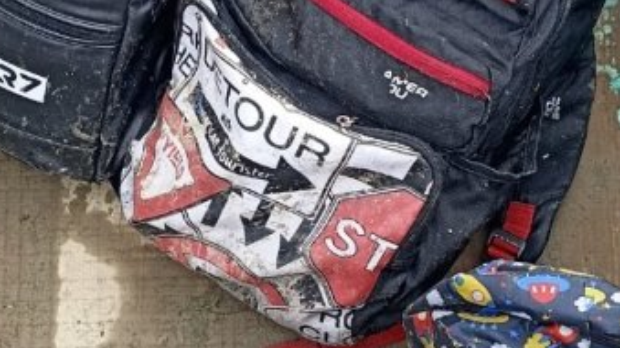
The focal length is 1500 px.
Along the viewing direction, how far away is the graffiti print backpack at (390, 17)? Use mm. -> Looks like 921 mm.
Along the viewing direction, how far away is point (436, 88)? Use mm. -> Looks like 927 mm.
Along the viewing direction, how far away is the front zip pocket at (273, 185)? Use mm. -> Looks like 962 mm.
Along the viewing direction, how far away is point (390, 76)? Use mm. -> Looks like 926 mm.
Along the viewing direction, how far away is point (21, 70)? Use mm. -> Looks like 992 mm.
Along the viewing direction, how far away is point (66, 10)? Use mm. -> Looks like 964 mm.
